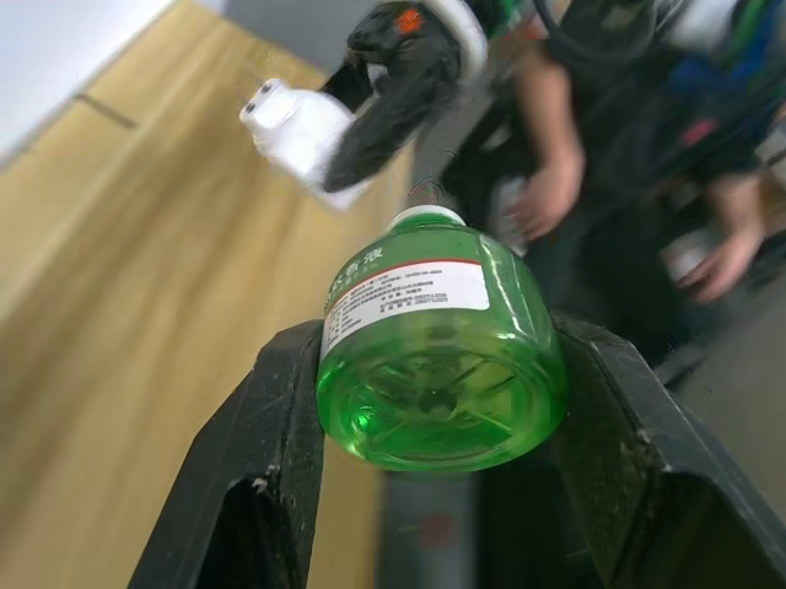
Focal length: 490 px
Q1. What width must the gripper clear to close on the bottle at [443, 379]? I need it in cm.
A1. 3.9 cm.

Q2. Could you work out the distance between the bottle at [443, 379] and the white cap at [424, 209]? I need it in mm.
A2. 47 mm.

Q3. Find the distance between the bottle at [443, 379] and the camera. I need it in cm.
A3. 7.8 cm.

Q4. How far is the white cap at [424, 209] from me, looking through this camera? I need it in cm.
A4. 11.2 cm.

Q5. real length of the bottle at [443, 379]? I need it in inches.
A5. 2.2 in.

